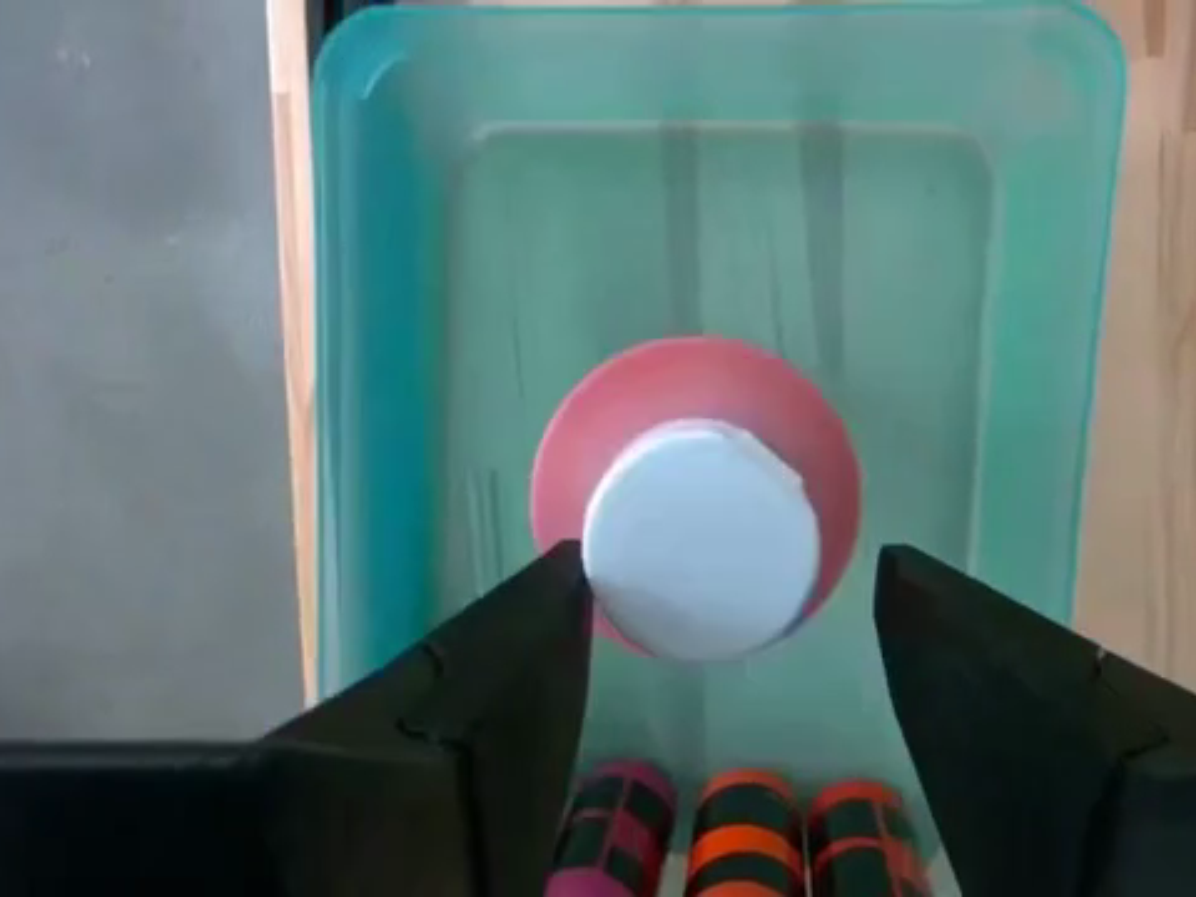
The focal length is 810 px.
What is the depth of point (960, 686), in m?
0.082
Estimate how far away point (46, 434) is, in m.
1.213
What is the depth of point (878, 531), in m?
0.250
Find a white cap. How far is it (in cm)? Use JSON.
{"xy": [698, 536], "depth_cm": 9.3}
